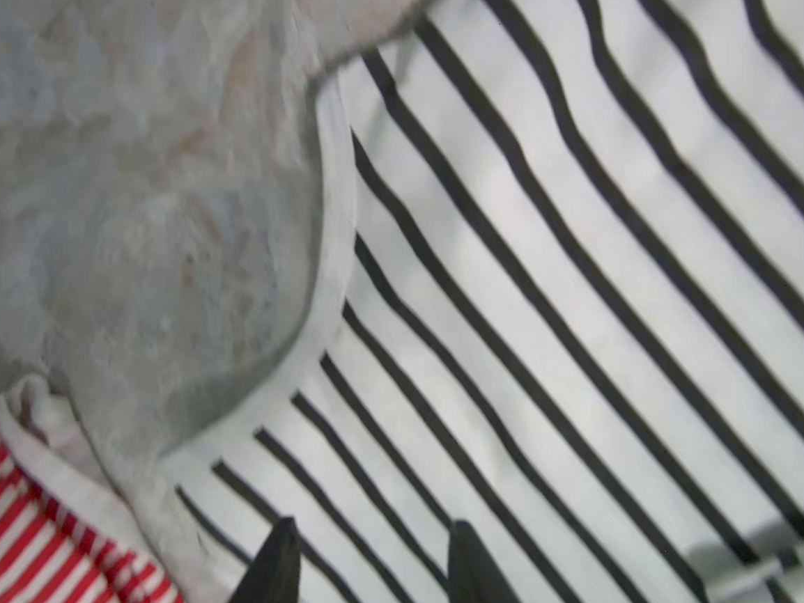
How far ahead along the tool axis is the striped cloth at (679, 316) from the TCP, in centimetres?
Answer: Approx. 6.0 centimetres.
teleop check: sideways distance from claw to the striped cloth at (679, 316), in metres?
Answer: Right 0.096 metres.
